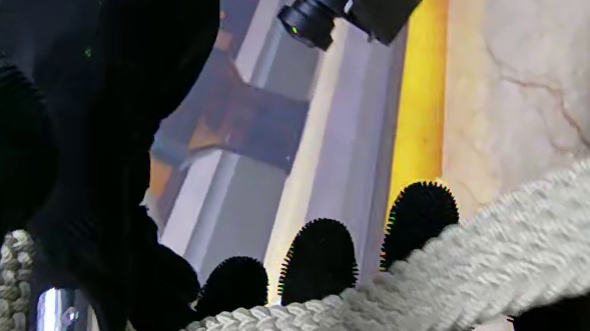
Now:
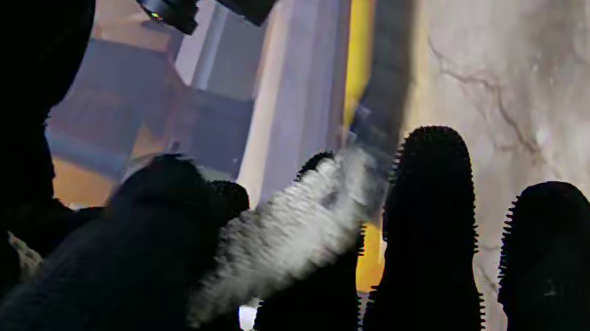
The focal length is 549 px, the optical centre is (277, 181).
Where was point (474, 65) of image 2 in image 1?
[535, 70]
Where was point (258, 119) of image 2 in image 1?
[313, 119]
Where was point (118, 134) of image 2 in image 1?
[178, 124]
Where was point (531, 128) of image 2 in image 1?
out of view
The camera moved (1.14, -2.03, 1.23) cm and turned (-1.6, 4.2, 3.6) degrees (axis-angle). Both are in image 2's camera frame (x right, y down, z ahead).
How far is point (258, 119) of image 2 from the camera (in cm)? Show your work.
Match in image 1: (313, 119)
Lens distortion: small
With the camera's turn undone = (313, 119) rotated by (1.6, -4.2, -3.6) degrees = (268, 103)
Disparity in y = 103 - 119 = -16 px
Pixels from centre = 103 - 181 = -78 px
Depth = (focal length · move down - pixels from centre · move ahead) / disparity = (549 · (-2.03) - (-78) · 1.23) / (-16) = (-1114.47 - (-95.94)) / (-16) = -1018.53 / (-16) = 63.7 cm
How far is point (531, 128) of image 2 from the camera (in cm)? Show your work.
Match in image 1: out of view, so can't triangulate
Depth ≈ 33.2 cm
